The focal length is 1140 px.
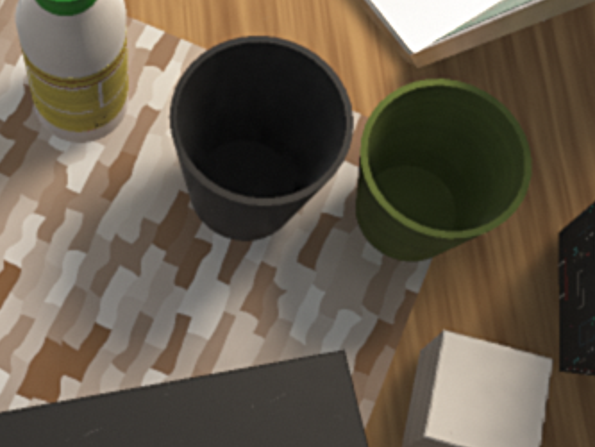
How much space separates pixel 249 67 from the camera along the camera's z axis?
20.28 inches

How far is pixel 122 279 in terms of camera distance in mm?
552

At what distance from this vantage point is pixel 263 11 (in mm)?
605

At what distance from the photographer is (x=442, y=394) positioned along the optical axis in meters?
0.51
